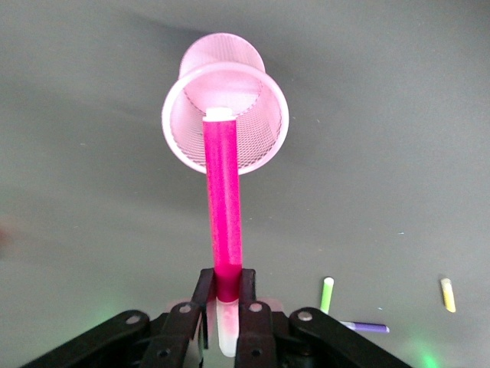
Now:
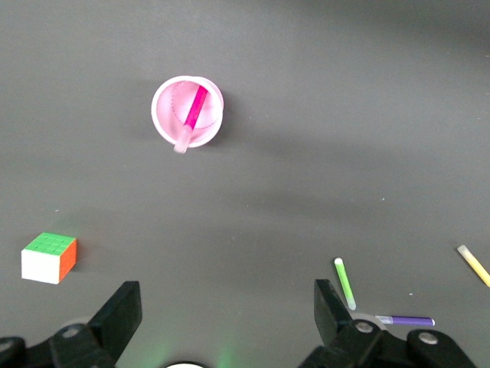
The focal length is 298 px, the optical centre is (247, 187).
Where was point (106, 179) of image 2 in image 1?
[46, 156]
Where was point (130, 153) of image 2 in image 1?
[94, 127]
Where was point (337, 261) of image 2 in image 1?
[327, 279]
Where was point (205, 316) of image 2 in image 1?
[164, 311]
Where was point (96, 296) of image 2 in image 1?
[21, 284]
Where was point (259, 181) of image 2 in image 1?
[276, 194]
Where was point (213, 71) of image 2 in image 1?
[265, 33]
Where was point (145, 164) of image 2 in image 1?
[117, 146]
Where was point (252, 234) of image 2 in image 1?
[244, 247]
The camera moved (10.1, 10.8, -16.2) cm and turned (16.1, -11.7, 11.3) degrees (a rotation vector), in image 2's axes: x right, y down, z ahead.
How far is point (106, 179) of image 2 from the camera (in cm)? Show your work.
Same point in image 1: (46, 156)
Lens distortion: small
Without the rotation = (46, 156) rotated by (-16.1, 11.7, -11.3) degrees = (127, 270)
Shift in y = 270 - 179 = 91 px
Pixels from centre = 270 - 187 = 83 px
Depth = (focal length * move down - pixels from centre * move ahead) / shift = (298 * 10.8 - 83 * (-16.2)) / 91 = (3218.4 - (-1344.6)) / 91 = 4563 / 91 = 50.1 cm
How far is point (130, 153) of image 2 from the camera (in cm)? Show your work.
Same point in image 1: (94, 127)
Lens distortion: small
Without the rotation = (94, 127) rotated by (-16.1, 11.7, -11.3) degrees = (165, 236)
Shift in y = 236 - 153 = 83 px
Pixels from centre = 236 - 187 = 49 px
Depth = (focal length * move down - pixels from centre * move ahead) / shift = (298 * 10.8 - 49 * (-16.2)) / 83 = (3218.4 - (-793.8)) / 83 = 4012.2 / 83 = 48.3 cm
